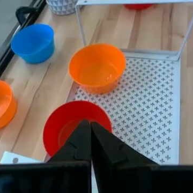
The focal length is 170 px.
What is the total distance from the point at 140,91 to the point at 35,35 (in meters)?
0.332

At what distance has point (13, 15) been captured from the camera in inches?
88.29

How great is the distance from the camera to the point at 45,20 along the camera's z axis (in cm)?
55.6

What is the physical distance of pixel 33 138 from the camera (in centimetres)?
34.3

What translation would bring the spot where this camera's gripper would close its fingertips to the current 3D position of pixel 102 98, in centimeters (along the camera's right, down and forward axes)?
(1.5, -1.6, 26.4)

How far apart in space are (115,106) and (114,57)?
0.116 meters

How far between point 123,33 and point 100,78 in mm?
163

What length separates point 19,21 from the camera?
564mm

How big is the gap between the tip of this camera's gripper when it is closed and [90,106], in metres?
0.212

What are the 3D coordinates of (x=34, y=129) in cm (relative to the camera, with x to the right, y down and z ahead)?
(-13.2, 7.1, 35.3)

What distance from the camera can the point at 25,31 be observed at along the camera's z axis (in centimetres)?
46.7

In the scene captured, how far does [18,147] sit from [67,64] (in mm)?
230

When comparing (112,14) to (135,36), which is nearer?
(135,36)

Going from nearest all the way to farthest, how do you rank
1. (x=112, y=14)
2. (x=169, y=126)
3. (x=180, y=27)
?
(x=169, y=126), (x=180, y=27), (x=112, y=14)

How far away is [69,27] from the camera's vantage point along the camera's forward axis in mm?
520

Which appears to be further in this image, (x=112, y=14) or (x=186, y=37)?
(x=112, y=14)

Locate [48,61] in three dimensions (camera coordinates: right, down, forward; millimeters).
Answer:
(-130, -94, 454)

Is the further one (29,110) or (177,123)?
(29,110)

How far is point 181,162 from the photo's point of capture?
0.970 ft

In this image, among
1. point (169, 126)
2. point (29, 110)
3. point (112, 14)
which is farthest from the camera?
point (112, 14)

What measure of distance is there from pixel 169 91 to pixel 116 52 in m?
0.135

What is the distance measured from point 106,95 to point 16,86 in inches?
9.03

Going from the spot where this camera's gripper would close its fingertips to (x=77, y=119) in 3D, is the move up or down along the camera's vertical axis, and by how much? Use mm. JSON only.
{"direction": "down", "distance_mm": 27}

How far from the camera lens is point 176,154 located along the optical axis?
0.302m

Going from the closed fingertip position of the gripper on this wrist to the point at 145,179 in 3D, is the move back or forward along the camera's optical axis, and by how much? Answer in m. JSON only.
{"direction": "back", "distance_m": 0.068}

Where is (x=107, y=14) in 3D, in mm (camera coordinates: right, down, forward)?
(31, -244, 525)

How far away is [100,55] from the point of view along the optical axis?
0.412 meters
